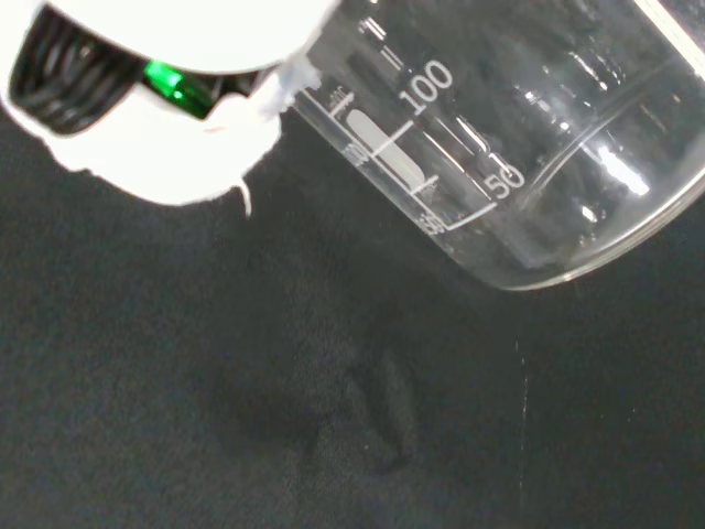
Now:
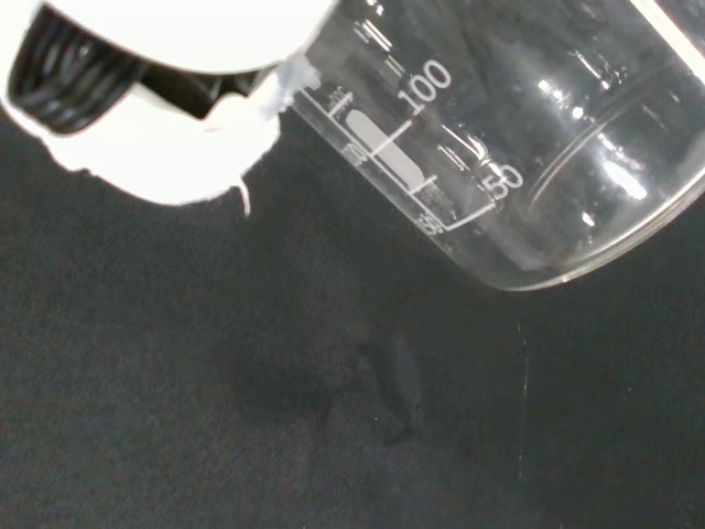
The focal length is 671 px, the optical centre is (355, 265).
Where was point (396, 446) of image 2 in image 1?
[388, 475]
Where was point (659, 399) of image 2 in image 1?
[665, 419]
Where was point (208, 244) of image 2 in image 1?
[185, 262]
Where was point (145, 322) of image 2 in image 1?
[118, 347]
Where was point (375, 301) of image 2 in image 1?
[363, 320]
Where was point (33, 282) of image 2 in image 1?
out of view
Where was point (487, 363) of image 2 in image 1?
[483, 384]
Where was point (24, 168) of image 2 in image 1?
out of view
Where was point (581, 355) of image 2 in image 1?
[582, 374]
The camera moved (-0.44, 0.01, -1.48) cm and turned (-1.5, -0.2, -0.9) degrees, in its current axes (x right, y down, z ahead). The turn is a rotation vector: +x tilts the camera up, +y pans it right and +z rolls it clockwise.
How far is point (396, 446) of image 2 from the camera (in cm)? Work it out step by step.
Match in image 1: (388, 475)
Lens distortion: small
With the camera's turn undone = (388, 475) rotated by (1.5, 0.2, 0.9) degrees = (387, 456)
Parallax in y = 456 - 446 = 10 px
Pixels from centre = 456 - 265 = 191 px
Depth = (focal length * move down - pixels from centre * move ahead) / parallax = (671 * 0.01 - 191 * (-1.48)) / 10 = (6.71 - (-282.68)) / 10 = 289.39 / 10 = 28.9 cm
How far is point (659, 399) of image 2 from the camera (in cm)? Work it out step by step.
Match in image 1: (665, 419)
Lens distortion: small
With the camera's turn undone = (665, 419) rotated by (1.5, 0.2, 0.9) degrees = (664, 406)
Parallax in y = 406 - 399 = 7 px, too small to triangulate
Depth: about 31.2 cm
